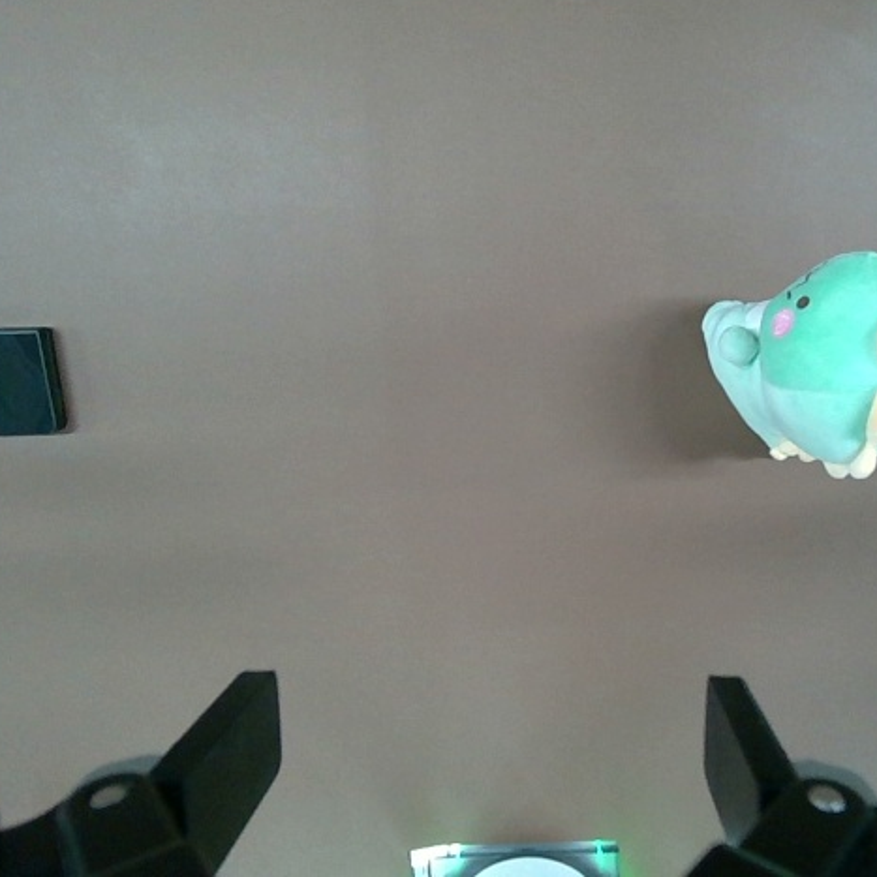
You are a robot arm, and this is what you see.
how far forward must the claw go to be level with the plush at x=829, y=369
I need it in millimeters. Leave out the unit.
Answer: 253
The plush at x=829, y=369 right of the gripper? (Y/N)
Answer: Y.
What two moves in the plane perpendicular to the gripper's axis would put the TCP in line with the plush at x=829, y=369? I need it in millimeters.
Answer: 172 to the right, 65 up
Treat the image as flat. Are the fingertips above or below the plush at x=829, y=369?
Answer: Below.
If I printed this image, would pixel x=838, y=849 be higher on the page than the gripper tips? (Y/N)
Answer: N.
